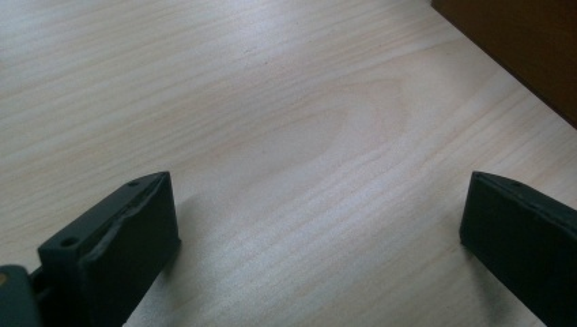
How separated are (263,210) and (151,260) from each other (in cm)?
4.0

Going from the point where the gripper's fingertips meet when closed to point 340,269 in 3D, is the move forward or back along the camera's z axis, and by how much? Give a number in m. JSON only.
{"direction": "back", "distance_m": 0.020}

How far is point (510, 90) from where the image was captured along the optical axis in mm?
125

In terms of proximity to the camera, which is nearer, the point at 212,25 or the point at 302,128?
the point at 302,128

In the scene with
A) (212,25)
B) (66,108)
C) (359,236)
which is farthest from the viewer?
(212,25)

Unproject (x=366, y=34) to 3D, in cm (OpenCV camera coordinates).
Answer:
(3.7, -6.2, 14.1)

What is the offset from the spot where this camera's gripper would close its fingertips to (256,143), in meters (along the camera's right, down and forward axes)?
(-0.022, -0.015, 0.001)

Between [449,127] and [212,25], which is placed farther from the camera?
[212,25]

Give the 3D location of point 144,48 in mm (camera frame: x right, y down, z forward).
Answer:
(-68, -54, 138)

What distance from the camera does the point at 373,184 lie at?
10.6 centimetres

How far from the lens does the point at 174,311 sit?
89 millimetres

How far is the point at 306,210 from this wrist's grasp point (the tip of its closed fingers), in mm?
14

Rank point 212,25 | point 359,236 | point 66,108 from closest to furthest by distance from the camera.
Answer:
1. point 359,236
2. point 66,108
3. point 212,25

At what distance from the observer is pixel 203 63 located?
0.438 feet

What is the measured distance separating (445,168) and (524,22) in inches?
2.79

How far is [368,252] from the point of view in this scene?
96 millimetres

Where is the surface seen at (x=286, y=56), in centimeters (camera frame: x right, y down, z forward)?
(-0.1, -4.9, 13.5)

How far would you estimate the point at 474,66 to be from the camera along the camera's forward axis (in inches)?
5.18

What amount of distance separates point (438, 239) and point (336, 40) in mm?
97

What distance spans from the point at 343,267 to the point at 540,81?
0.379 feet

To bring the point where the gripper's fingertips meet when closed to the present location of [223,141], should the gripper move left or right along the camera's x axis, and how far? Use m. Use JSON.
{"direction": "left", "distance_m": 0.035}

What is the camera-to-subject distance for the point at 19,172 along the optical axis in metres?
0.110

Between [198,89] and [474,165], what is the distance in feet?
0.375

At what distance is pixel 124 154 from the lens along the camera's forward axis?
0.370ft

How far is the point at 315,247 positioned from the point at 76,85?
0.123m

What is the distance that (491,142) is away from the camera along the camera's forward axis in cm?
11.4

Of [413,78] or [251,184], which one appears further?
[413,78]
